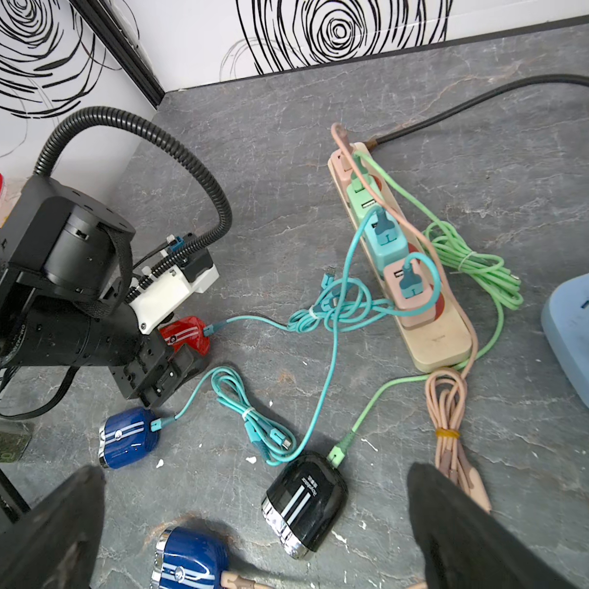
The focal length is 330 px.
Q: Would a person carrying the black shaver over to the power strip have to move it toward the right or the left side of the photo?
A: right
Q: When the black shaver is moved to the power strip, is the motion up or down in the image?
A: up
